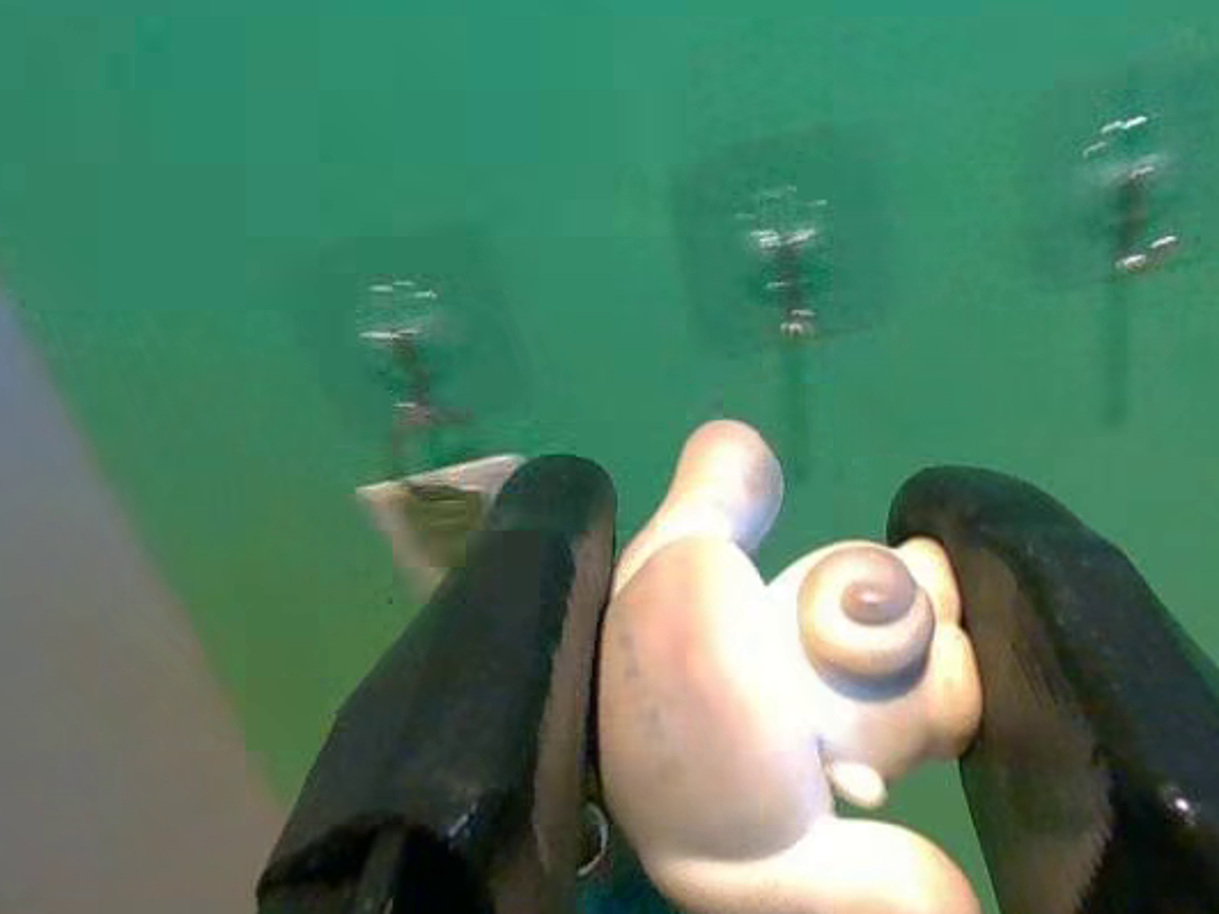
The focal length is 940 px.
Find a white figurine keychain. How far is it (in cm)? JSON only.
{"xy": [761, 701], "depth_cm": 7.2}
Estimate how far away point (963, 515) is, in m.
0.086
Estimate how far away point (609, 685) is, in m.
0.079
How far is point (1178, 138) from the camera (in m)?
0.233
